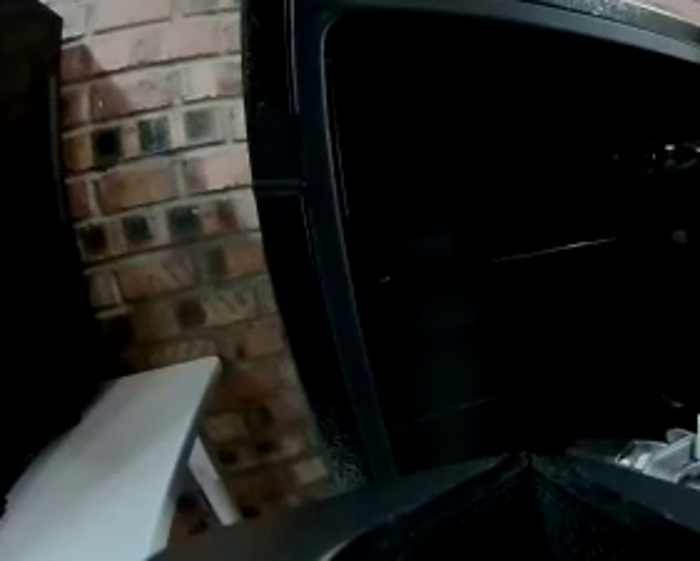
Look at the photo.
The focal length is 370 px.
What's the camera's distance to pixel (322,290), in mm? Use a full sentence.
From where the picture was taken, pixel (322,290) is about 181 mm away.

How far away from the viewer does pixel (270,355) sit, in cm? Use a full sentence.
Pixel (270,355) sits 59.2 cm from the camera.

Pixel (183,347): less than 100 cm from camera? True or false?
True

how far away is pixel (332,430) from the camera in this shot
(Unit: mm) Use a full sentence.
In this image, the depth of pixel (332,430) is roughly 195 mm.

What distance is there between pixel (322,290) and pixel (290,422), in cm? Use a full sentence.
From pixel (322,290) to pixel (290,422) it is 49.6 cm.

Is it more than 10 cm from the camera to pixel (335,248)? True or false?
True

